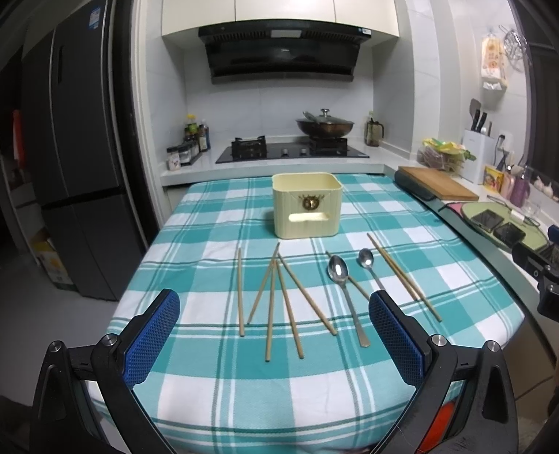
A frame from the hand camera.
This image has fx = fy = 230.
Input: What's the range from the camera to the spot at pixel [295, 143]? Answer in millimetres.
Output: About 1337 mm.
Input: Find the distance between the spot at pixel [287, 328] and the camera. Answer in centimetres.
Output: I'd say 32.9 cm.
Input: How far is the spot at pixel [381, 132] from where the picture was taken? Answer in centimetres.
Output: I'd say 126.9 cm.
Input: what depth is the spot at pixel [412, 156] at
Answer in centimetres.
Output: 102.6 cm or so.
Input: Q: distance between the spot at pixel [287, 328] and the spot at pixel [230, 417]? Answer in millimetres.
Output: Around 167 mm.
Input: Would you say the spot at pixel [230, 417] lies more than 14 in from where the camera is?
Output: No.
